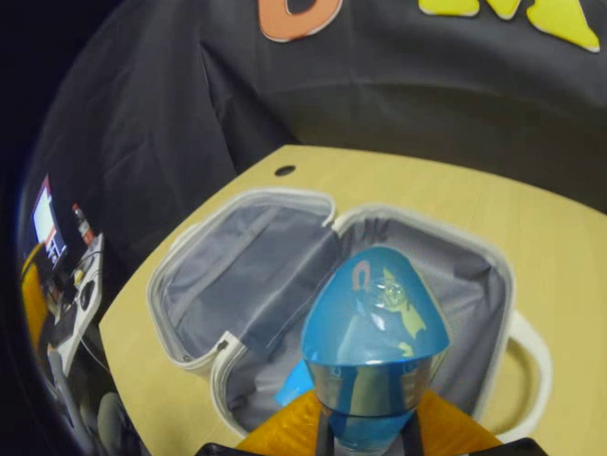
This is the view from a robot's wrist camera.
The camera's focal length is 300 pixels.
Query: How far away from the viewer does the blue bottle at x=374, y=332 sit?
(A) 3.6 cm (B) 6.7 cm
Result: B
Query: depth of the point at x=402, y=125
(A) 6.0 cm (B) 59.5 cm (C) 27.6 cm (D) 12.8 cm
Result: B
Query: Estimate the distance that separates the point at x=393, y=354 and the point at x=402, y=125.
(A) 30.5 cm (B) 63.5 cm
Result: B
Query: Find out if the point at x=393, y=354 is farther than 2 cm from the camera
(A) No (B) Yes
Result: B
Query: Does the point at x=525, y=162 lie beyond 20 cm of the camera?
(A) No (B) Yes
Result: B
Query: From this vantage point, how far off is the point at x=552, y=238?
(A) 33.8 cm (B) 16.3 cm (C) 7.8 cm (D) 3.8 cm
Result: A
Query: Camera distance of the point at x=377, y=216?
(A) 10.5 cm (B) 35.8 cm (C) 19.4 cm
Result: B
Query: between the point at x=171, y=363 and the point at x=208, y=430 which is further from camera
(A) the point at x=171, y=363 (B) the point at x=208, y=430
Result: A
